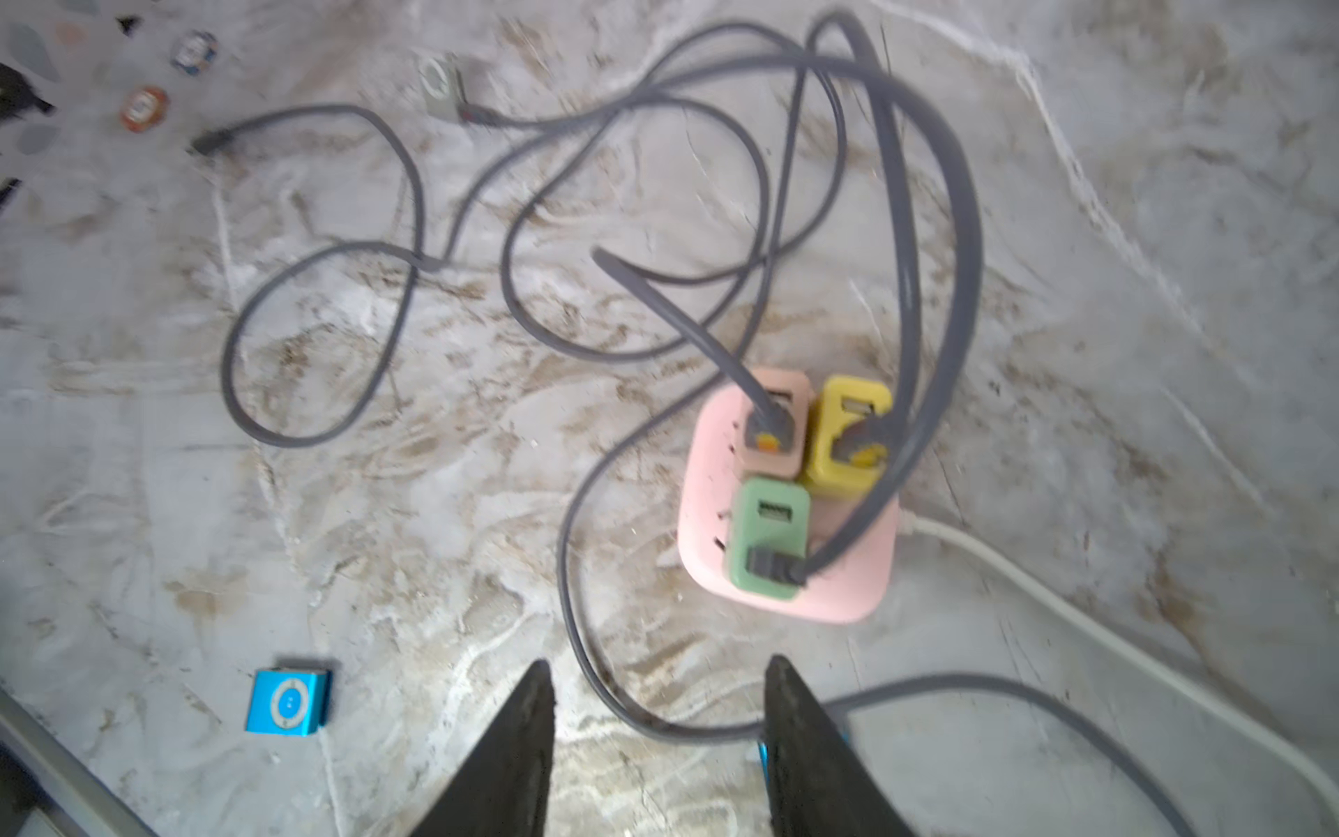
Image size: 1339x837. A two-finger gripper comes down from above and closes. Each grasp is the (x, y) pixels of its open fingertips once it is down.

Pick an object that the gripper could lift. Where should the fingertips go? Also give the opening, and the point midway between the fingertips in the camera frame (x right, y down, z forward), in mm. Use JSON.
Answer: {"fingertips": [[450, 132], [466, 78]], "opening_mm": 43, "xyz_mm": [-142, -205, 332]}

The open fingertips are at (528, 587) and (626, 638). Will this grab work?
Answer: Yes

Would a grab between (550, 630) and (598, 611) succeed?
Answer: Yes

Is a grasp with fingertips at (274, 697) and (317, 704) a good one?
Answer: No

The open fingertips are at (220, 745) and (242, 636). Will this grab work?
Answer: No

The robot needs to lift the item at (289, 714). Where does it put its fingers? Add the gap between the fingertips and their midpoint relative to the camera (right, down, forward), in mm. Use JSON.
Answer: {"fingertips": [[287, 751], [305, 644]], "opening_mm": 50, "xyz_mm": [-198, 143, 257]}

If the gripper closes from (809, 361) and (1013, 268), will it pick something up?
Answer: Yes

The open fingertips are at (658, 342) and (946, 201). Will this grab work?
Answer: Yes

